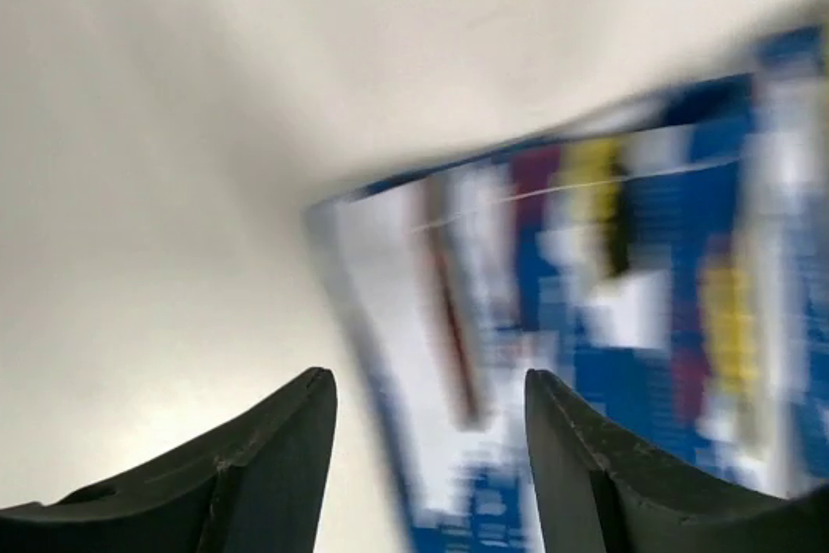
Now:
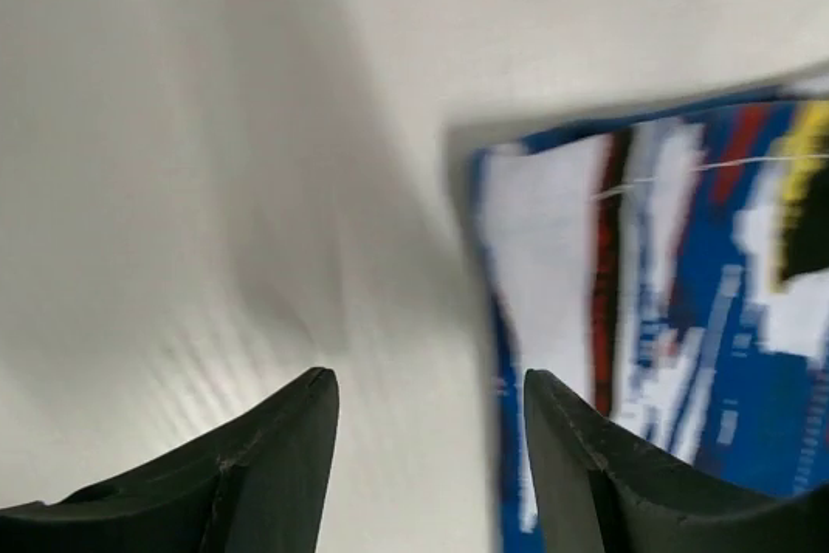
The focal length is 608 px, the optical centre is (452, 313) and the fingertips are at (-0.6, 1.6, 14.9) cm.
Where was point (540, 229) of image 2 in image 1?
[384, 257]
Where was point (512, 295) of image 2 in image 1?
[367, 314]
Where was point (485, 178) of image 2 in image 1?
[333, 219]
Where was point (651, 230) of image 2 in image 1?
[484, 251]
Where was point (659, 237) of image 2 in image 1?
[493, 257]
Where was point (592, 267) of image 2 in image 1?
[436, 285]
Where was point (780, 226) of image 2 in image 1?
[595, 240]
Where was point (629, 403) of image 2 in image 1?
[489, 402]
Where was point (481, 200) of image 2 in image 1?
[331, 238]
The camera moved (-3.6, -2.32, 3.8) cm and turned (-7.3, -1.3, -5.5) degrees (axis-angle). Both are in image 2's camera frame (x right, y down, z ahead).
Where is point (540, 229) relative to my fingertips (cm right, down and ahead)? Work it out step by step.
Match in image 1: (384, 257)
Lens distortion: small
With the camera's turn undone = (384, 257) rotated by (7.3, 1.3, 5.5) degrees = (406, 172)
Disparity in x = 406 − 540 = -134 px
Pixels from centre = 406 − 452 = -46 px
Depth = (focal length × move right − pixels from centre × move ahead) / disparity = (608 × (-3.6) − (-46) × 3.8) / (-134) = (-2188.8 − (-174.8)) / (-134) = -2014 / (-134) = 15.0 cm
Right of the camera = (x − centre x) × depth / focal length = (540 − 452) × 15.0 / 608 = 2.2 cm
Down from the camera = (y − centre y) × depth / focal length = (229 − 313) × 15.0 / 608 = -2.1 cm
Offset = (right, down, depth) − fingertips = (2.2, -2.1, 15.0) − (-0.6, 1.6, 14.9) = (2.8, -3.7, 0.1) cm
Between the fingers? no
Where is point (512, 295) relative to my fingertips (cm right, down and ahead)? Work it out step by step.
Match in image 1: (367, 314)
Lens distortion: small
With the camera's turn undone = (367, 314) rotated by (7.3, 1.3, 5.5) degrees = (384, 229)
Disparity in x = 384 − 512 = -128 px
Pixels from centre = 384 − 452 = -68 px
Depth = (focal length × move right − pixels from centre × move ahead) / disparity = (608 × (-3.6) − (-68) × 3.8) / (-128) = (-2188.8 − (-258.4)) / (-128) = -1930.4 / (-128) = 15.1 cm
Right of the camera = (x − centre x) × depth / focal length = (512 − 452) × 15.1 / 608 = 1.5 cm
Down from the camera = (y − centre y) × depth / focal length = (295 − 313) × 15.1 / 608 = -0.4 cm
Offset = (right, down, depth) − fingertips = (1.5, -0.4, 15.1) − (-0.6, 1.6, 14.9) = (2.1, -2.0, 0.2) cm
Between the fingers? no
